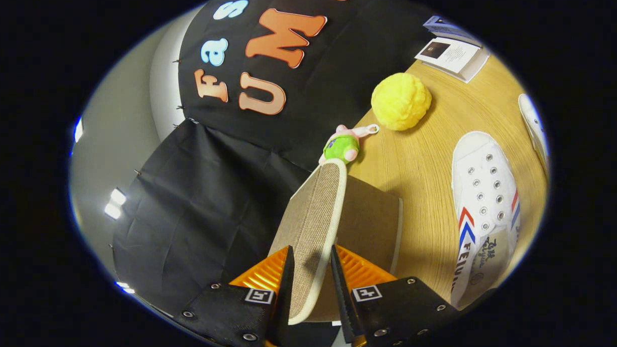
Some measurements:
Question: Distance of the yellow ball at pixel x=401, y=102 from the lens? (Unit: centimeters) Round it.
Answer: 25 centimeters.

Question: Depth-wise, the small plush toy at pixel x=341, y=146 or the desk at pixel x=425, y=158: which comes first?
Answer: The desk.

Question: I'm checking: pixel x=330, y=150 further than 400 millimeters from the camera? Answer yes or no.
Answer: Yes.

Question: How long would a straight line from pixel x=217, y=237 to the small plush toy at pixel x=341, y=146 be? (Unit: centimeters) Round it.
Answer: 90 centimeters.

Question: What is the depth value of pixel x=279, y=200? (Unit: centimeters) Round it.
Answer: 104 centimeters.

